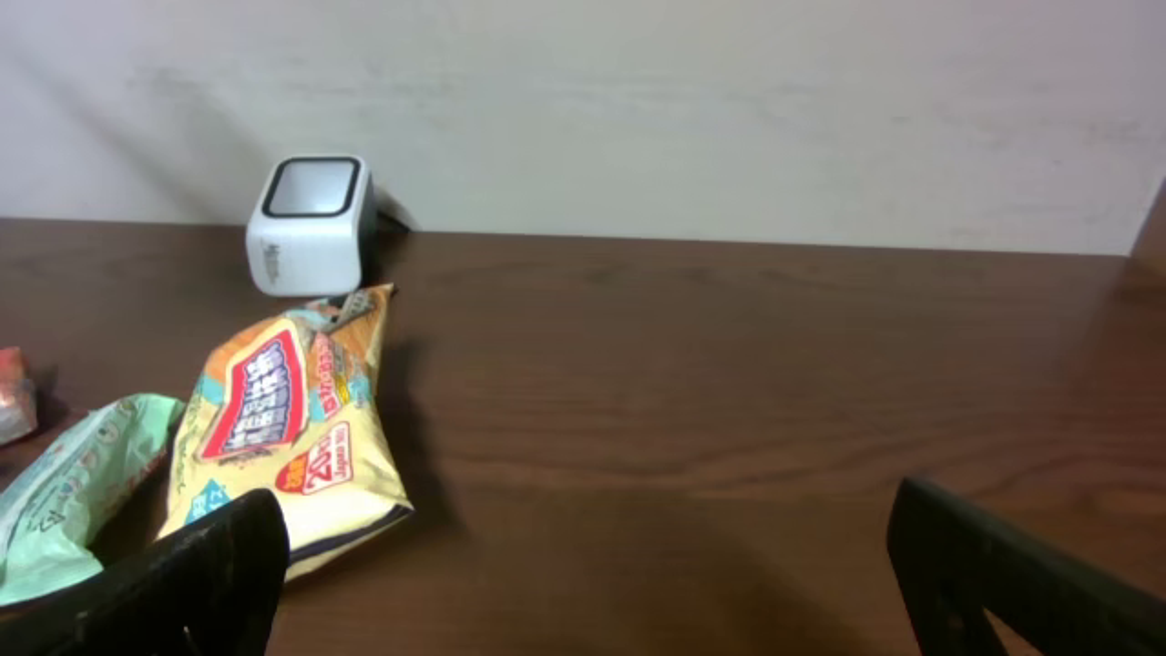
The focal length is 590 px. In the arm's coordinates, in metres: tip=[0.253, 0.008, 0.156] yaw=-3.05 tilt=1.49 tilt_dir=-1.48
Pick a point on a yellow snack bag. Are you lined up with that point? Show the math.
Yellow snack bag: pixel (281, 434)
Spot straight below the gripper: below the image
Error right in the image ≈ -0.139 m
Error up in the image ≈ 0.149 m
Image right, in the arm's axes = (cos(yaw), sin(yaw)) = (cos(-3.05), sin(-3.05)) = (-0.996, -0.091)
Image up, in the arm's axes = (-sin(yaw), cos(yaw)) = (0.091, -0.996)
Move = error right · image right + error up · image up = -0.139 · (-0.996, -0.091) + 0.149 · (0.091, -0.996) = (0.152, -0.136) m
Target = tip + move = (0.253, 0.008) + (0.152, -0.136) = (0.405, -0.128) m
Distance to move = √(0.152² + (-0.136)²) = 0.204 m
Lined up (within 0.02 m)? 0.204 ≥ 0.02, so no
